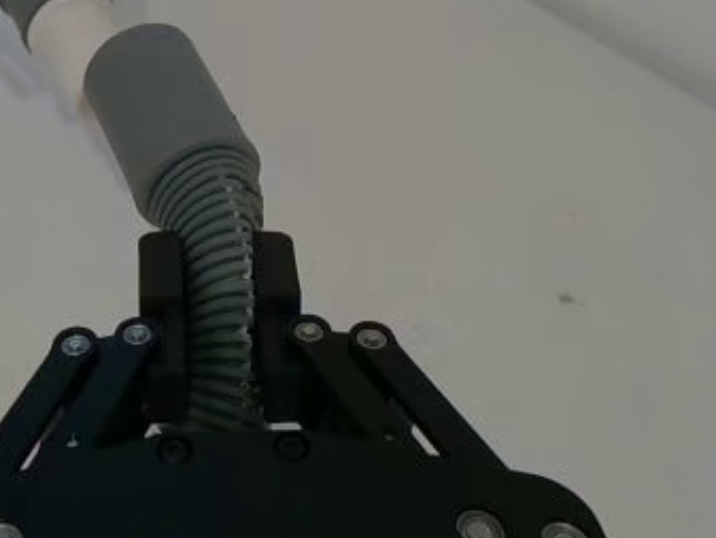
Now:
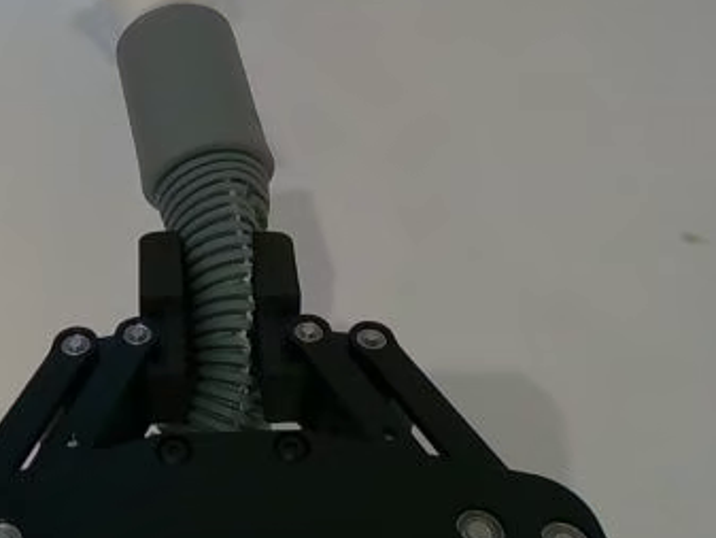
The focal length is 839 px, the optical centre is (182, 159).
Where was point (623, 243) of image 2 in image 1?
[499, 295]
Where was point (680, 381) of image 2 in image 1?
[546, 434]
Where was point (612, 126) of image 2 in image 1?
[494, 178]
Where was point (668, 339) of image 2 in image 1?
[536, 392]
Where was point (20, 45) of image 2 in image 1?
out of view
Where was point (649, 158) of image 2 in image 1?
[525, 212]
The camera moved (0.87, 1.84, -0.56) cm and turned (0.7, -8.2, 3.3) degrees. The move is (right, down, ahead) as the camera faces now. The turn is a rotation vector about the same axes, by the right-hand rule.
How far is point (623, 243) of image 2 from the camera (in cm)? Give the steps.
Match in image 1: (499, 295)
Lens distortion: small
With the camera's turn undone = (499, 295) rotated by (-0.7, 8.2, -3.3) degrees = (654, 292)
Disparity in y = 292 - 243 = 49 px
Pixels from centre = 292 - 159 = 133 px
Depth = (focal length * move down - pixels from centre * move ahead) / disparity = (839 * 1.84 - 133 * (-0.56)) / 49 = (1543.76 - (-74.48)) / 49 = 1618.24 / 49 = 33.0 cm
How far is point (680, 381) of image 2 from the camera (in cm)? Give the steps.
Match in image 1: (546, 434)
Lens distortion: small
With the camera's turn undone = (546, 434) rotated by (-0.7, 8.2, -3.3) degrees = (719, 441)
Disparity in y = 441 - 381 = 60 px
Pixels from centre = 441 - 159 = 282 px
Depth = (focal length * move down - pixels from centre * move ahead) / disparity = (839 * 1.84 - 282 * (-0.56)) / 60 = (1543.76 - (-157.92)) / 60 = 1701.68 / 60 = 28.4 cm
